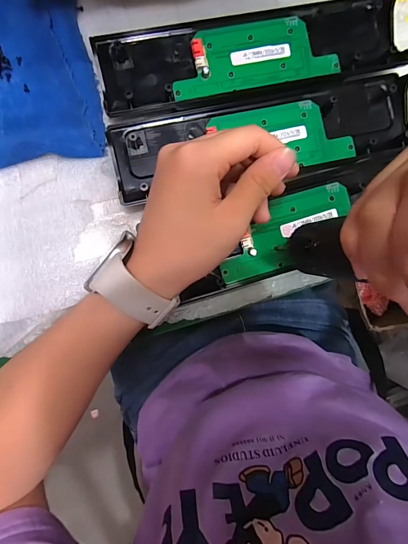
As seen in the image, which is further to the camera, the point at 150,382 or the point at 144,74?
the point at 150,382

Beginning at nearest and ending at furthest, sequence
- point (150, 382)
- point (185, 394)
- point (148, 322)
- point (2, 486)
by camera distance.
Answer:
1. point (148, 322)
2. point (2, 486)
3. point (185, 394)
4. point (150, 382)

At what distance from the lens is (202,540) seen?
0.209m

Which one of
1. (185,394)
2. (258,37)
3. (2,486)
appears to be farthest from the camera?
(185,394)

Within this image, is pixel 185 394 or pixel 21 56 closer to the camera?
pixel 21 56

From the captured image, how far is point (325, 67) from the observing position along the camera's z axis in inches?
10.10

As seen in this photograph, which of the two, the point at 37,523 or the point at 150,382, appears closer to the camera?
the point at 37,523

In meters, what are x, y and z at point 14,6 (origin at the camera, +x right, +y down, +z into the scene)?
(-0.142, -0.198, 0.224)

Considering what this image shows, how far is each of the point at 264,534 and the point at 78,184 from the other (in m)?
0.271

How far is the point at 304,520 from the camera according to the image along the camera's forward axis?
0.691 ft

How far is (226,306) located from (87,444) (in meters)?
0.978

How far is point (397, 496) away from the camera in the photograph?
201 millimetres

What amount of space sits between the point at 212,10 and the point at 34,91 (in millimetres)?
160

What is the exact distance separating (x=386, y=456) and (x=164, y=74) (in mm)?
324

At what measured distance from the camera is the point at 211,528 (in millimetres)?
215

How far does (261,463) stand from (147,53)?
0.333m

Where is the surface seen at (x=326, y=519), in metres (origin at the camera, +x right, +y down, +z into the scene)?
(0.074, 0.150, 0.207)

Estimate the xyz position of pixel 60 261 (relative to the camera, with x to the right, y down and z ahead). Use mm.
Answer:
(-111, -8, 245)

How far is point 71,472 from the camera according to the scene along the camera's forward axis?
0.995m

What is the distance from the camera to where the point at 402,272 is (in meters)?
0.104

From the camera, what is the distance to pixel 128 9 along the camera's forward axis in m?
0.244

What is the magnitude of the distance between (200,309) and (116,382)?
0.860 ft

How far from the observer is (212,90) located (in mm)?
246
